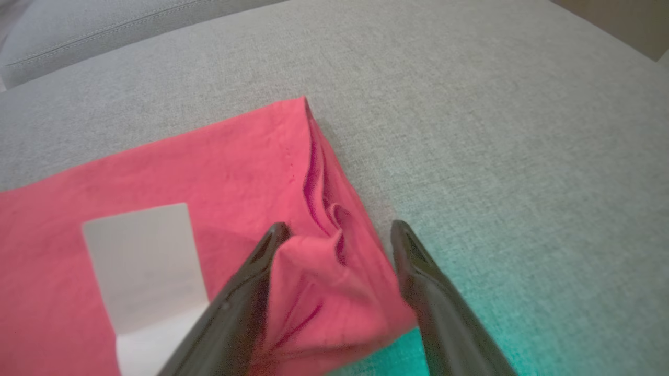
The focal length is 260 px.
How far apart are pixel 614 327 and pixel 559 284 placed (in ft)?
0.071

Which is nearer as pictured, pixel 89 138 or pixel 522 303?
pixel 522 303

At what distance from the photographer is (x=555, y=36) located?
17.6 centimetres

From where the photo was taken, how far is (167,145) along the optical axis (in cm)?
12.0

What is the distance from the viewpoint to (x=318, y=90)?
151mm

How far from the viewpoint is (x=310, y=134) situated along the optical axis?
0.111 metres

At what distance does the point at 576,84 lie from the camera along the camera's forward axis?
0.146 metres

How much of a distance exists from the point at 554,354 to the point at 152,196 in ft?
0.535

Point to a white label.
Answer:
[147, 261]

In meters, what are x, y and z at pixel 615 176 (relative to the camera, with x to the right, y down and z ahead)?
(0.128, -0.015, 0.112)

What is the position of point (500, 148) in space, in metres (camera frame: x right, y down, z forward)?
(0.080, -0.029, 0.122)

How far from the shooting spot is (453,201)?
4.31 inches

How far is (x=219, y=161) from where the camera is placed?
11.6 centimetres

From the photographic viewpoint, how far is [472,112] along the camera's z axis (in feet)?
0.443

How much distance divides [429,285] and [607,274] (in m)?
0.077

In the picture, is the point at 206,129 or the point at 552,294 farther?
the point at 206,129

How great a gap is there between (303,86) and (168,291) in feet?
0.417

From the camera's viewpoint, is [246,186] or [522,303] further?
[246,186]
